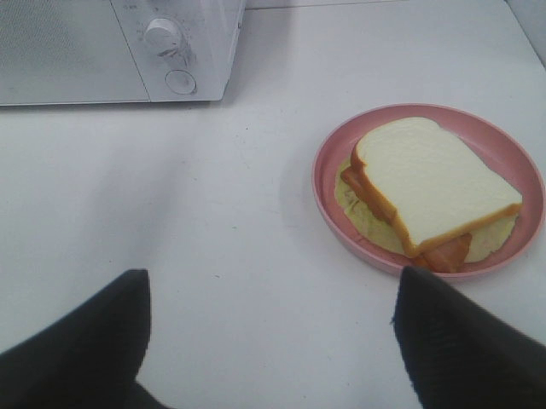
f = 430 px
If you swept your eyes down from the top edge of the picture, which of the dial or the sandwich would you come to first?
the dial
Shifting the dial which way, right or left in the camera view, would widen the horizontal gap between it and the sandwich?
left
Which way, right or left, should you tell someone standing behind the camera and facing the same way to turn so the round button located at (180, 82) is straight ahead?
left
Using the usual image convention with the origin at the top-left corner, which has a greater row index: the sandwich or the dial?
the sandwich
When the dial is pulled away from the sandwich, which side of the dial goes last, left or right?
right
